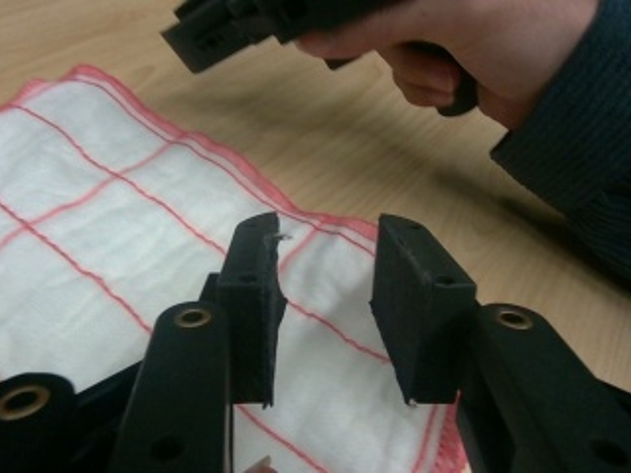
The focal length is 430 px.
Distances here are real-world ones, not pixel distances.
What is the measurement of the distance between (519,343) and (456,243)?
0.166 meters

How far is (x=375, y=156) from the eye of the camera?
25.9cm

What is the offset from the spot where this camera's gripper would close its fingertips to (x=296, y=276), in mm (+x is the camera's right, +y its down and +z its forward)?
(-11, 10, 77)

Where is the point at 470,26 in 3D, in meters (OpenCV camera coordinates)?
(0.061, -0.083, 0.172)

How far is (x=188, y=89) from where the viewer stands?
0.869ft

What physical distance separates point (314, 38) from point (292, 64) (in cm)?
13.4

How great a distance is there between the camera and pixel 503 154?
209 millimetres

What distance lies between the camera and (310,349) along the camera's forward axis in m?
0.171

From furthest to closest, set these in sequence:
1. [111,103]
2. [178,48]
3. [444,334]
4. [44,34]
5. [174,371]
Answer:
[44,34] > [111,103] > [178,48] > [444,334] > [174,371]

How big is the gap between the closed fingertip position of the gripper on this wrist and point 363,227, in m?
0.108

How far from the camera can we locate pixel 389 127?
28.1cm

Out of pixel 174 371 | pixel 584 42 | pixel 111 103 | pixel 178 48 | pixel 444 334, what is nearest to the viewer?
pixel 174 371

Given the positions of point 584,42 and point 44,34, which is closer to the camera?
point 584,42

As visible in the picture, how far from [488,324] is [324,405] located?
0.103 meters

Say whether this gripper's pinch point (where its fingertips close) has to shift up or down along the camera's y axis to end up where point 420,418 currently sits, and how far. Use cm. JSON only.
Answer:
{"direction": "down", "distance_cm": 6.1}

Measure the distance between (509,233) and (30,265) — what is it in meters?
0.232

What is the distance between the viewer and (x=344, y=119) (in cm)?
27.7

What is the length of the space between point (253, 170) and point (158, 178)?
0.048 m

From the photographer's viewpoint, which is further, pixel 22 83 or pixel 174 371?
pixel 22 83

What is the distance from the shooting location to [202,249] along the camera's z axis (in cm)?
18.3

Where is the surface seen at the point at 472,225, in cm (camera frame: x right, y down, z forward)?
(8.5, -0.6, 23.8)

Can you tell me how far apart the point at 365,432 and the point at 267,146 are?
0.159 m

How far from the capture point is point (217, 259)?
7.18 inches

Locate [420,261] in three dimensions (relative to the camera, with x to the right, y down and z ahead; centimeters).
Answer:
(2.1, 0.5, 8.6)

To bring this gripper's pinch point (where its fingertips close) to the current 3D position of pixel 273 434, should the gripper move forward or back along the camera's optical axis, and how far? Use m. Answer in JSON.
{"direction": "forward", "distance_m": 0.036}

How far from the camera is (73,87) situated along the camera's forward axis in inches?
9.00

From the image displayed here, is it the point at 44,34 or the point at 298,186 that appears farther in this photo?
the point at 44,34
